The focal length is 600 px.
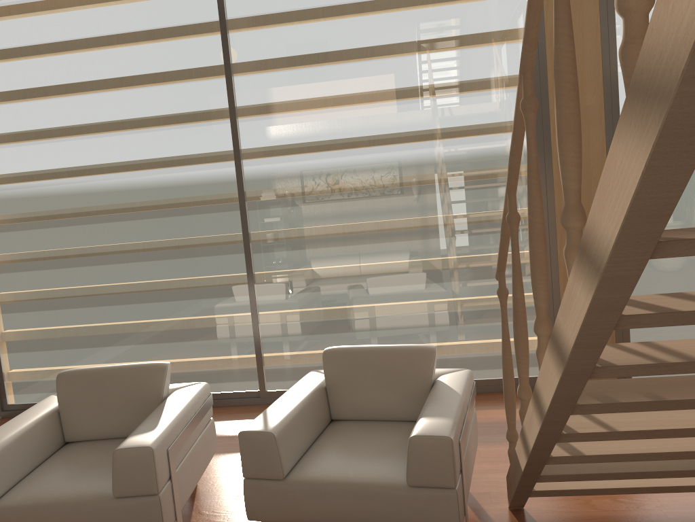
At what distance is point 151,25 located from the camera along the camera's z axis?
4391mm

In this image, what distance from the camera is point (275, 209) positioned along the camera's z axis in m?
4.41

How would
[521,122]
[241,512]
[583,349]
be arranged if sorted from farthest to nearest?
[241,512]
[521,122]
[583,349]

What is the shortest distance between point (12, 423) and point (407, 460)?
74.1 inches

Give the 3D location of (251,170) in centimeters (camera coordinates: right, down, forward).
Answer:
(-70, -66, 440)

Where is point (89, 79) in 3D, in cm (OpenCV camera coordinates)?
(-192, -135, 448)

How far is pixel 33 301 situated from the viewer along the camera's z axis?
4730mm

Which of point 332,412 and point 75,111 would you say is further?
point 75,111

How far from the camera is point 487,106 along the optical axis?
13.7ft

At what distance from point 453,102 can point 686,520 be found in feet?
9.30

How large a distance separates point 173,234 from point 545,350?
339 cm

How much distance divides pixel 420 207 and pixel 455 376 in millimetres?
1661

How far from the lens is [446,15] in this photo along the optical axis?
413 centimetres

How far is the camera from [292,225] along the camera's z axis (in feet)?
14.5

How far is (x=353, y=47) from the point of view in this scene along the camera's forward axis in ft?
13.9

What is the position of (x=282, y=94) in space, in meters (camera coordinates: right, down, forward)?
(-0.46, -1.19, 4.31)

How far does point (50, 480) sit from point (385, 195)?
271 cm

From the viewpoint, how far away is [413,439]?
2.26 m

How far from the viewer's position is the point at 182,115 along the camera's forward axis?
14.6 feet

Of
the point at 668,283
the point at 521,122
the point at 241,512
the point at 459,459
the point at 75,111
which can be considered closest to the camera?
the point at 521,122

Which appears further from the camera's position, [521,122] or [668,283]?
[668,283]

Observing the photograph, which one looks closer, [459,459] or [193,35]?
[459,459]

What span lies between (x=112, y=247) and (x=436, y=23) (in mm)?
2894
